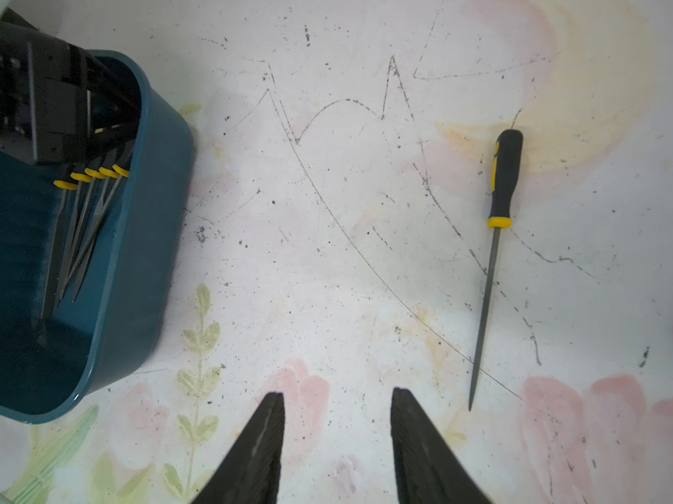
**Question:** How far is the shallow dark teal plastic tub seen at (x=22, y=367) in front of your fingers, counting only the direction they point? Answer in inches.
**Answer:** 4.0 inches

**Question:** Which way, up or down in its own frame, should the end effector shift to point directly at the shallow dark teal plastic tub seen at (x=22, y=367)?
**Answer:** down

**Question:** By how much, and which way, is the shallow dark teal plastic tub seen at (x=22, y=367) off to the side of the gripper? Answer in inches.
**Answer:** left: 10.1 inches

